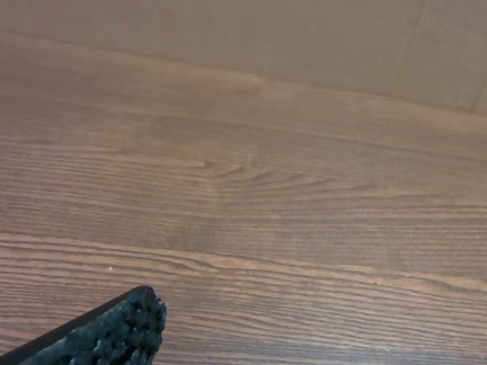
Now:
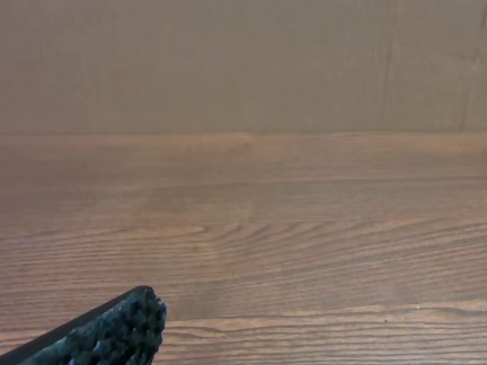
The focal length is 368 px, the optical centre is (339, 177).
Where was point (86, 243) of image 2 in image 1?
[83, 159]
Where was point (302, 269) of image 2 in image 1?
[299, 221]
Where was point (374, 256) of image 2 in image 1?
[372, 220]
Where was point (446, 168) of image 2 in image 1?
[453, 146]
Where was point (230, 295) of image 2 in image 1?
[226, 234]
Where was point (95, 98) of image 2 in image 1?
[103, 9]
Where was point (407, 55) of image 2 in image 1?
[435, 24]
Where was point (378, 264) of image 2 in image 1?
[374, 228]
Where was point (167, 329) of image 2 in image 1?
[160, 256]
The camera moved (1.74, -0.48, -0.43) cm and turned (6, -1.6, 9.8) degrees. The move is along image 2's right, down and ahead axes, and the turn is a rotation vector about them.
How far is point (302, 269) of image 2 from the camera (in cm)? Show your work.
Same point in image 1: (299, 221)
Lens distortion: small
Without the rotation = (299, 221) rotated by (-6, 1.6, -9.8) degrees = (320, 266)
Parallax in x = 320 - 302 = 18 px
Pixels from centre = 320 - 339 = -19 px
Depth = (focal length * move right - pixels from centre * move ahead) / parallax = (368 * 1.74 - (-19) * (-0.43)) / 18 = (640.32 - 8.17) / 18 = 632.15 / 18 = 35.1 cm
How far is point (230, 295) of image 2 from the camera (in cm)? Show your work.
Same point in image 1: (226, 234)
Lens distortion: small
Without the rotation = (226, 234) rotated by (-6, 1.6, -9.8) degrees = (249, 292)
Parallax in x = 249 - 230 = 19 px
Pixels from centre = 249 - 339 = -90 px
Depth = (focal length * move right - pixels from centre * move ahead) / parallax = (368 * 1.74 - (-90) * (-0.43)) / 19 = (640.32 - 38.7) / 19 = 601.62 / 19 = 31.7 cm
